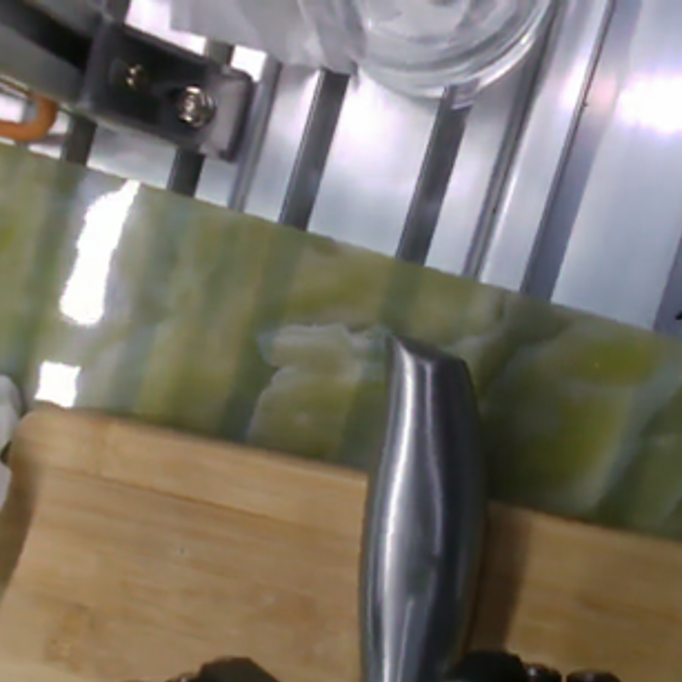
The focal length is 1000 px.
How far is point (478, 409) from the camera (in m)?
0.275
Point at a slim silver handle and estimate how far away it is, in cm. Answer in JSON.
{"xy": [423, 540], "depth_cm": 25.7}
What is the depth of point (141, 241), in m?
0.327
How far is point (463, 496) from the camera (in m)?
0.262
